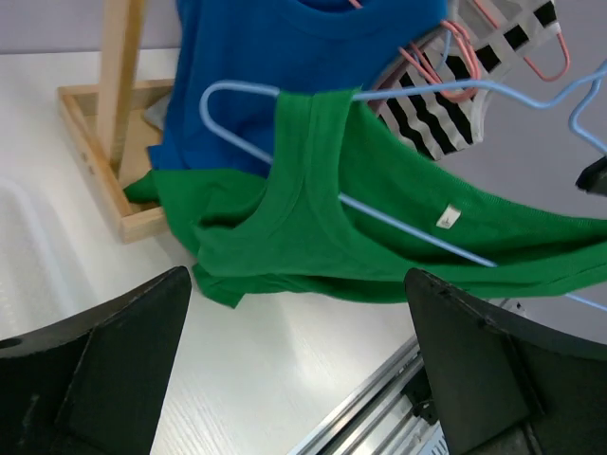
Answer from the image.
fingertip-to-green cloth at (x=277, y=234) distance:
6.3 inches
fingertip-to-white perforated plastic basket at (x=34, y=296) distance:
15.3 inches
